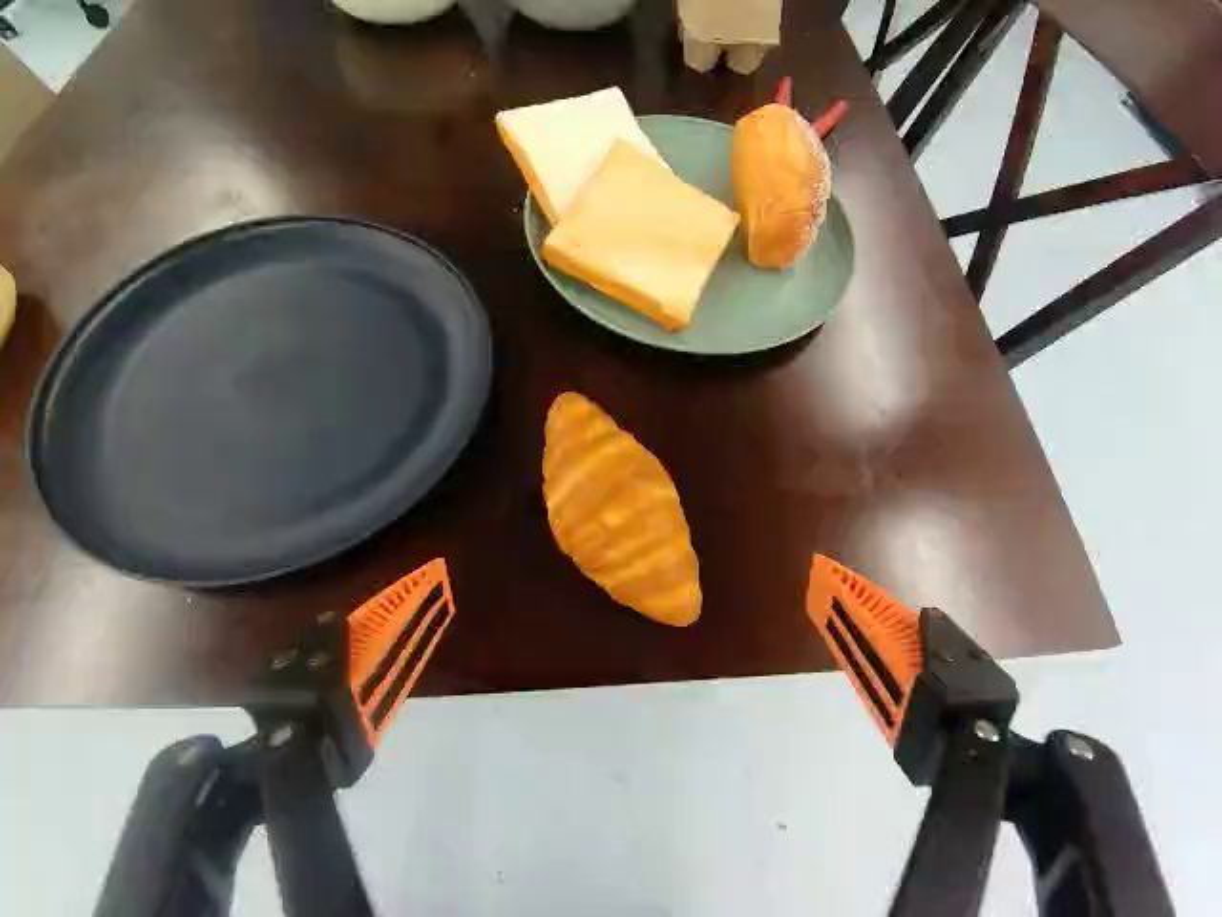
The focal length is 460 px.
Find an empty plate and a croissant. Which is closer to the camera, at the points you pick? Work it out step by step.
Empty plate: at (264, 398), depth ≈ 26.7 cm
Croissant: at (621, 514), depth ≈ 22.0 cm
Depths: 22.0 < 26.7
Closer: croissant
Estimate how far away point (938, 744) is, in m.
0.108
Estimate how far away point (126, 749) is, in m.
0.766
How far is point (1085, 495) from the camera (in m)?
1.151
